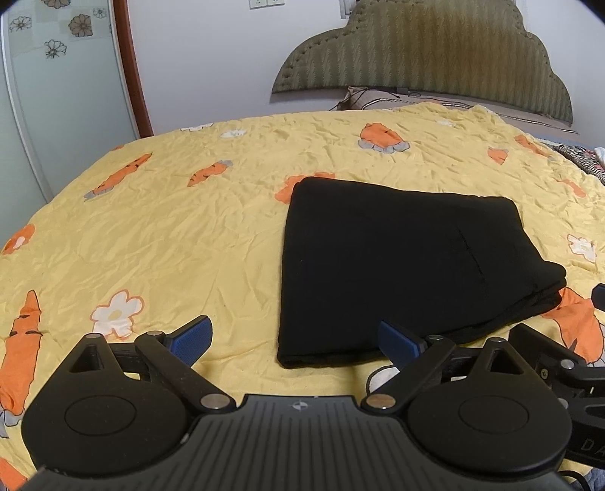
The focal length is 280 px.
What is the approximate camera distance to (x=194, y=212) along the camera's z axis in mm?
363

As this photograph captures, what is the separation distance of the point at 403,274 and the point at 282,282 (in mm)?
100

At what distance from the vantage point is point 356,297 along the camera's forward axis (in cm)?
20.9

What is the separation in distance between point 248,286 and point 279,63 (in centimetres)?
135.6

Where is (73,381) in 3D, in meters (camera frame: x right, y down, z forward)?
(-0.064, 0.036, 0.055)

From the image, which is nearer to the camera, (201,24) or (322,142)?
(322,142)

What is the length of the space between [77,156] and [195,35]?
83.5 cm

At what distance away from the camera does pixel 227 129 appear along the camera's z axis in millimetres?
680

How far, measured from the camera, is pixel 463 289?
19.8 cm

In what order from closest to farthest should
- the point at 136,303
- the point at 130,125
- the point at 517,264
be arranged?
1. the point at 517,264
2. the point at 136,303
3. the point at 130,125

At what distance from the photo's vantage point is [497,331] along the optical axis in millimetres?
178

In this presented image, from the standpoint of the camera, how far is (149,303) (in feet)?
0.800

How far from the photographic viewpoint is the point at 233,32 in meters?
1.059

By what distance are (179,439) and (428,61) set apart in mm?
1659

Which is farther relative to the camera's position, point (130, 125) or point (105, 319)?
point (130, 125)

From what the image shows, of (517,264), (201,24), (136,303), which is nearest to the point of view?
(517,264)

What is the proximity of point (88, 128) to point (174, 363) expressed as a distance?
1.331 metres

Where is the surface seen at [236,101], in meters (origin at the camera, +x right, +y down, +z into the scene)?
(-0.331, -0.803, 1.304)

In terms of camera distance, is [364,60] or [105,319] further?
[364,60]

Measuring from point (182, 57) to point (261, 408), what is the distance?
160.8cm

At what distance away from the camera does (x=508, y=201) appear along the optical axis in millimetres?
273

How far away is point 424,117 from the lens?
68.2 cm

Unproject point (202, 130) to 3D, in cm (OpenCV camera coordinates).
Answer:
(-27.1, -34.9, 70.7)
